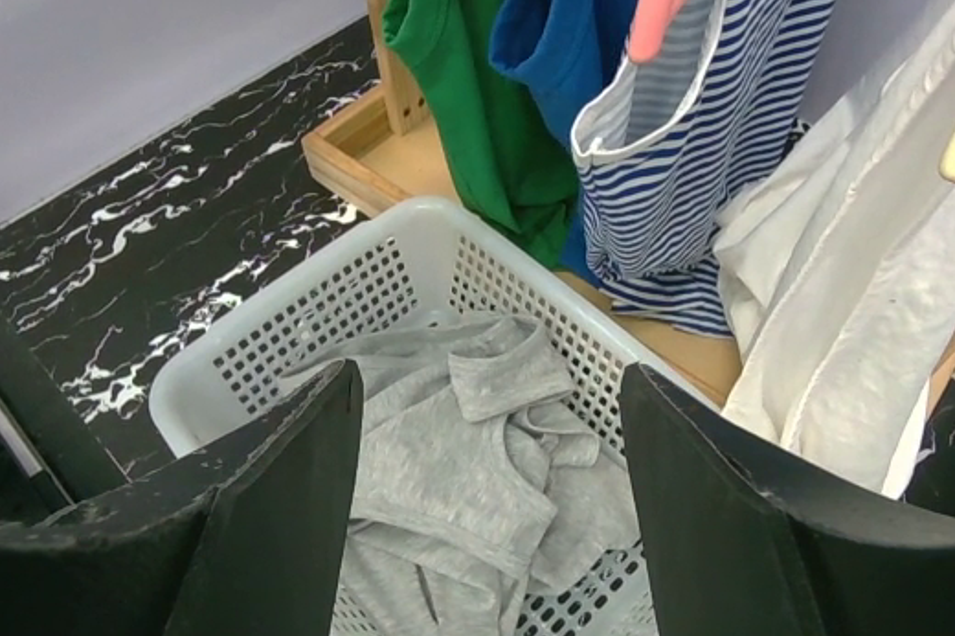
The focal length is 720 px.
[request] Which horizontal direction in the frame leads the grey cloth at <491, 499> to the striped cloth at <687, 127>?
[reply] right
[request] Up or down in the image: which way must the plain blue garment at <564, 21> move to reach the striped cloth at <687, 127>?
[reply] down
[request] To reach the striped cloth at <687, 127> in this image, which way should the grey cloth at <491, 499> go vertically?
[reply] up
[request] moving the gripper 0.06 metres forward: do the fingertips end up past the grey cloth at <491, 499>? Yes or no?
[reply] no
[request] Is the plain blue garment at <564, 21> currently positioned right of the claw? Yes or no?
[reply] yes
